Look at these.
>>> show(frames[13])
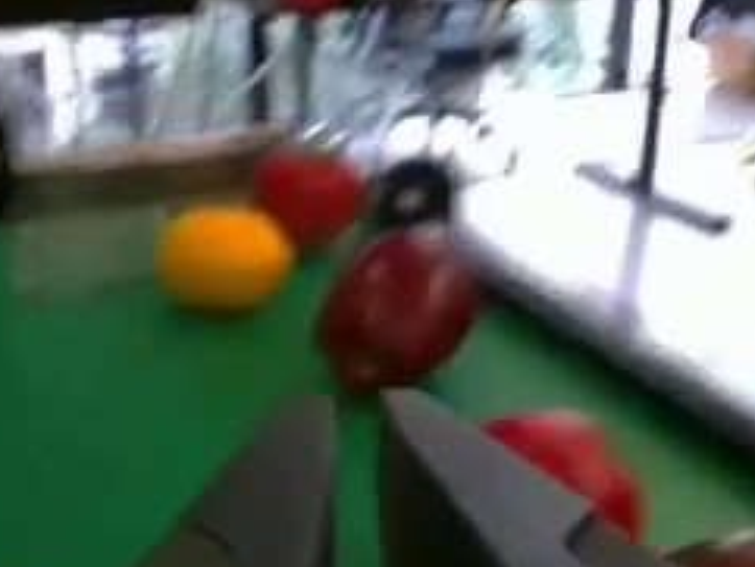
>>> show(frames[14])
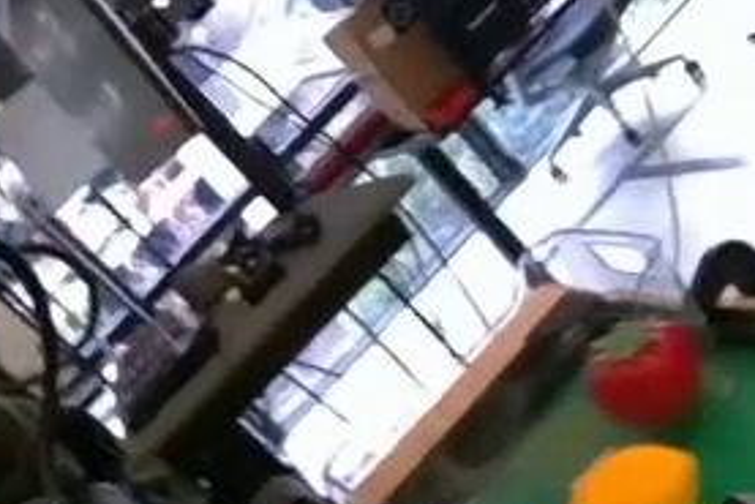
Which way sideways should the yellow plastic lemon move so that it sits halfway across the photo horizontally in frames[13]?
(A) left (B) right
B
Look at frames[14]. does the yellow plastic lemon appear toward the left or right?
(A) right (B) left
A
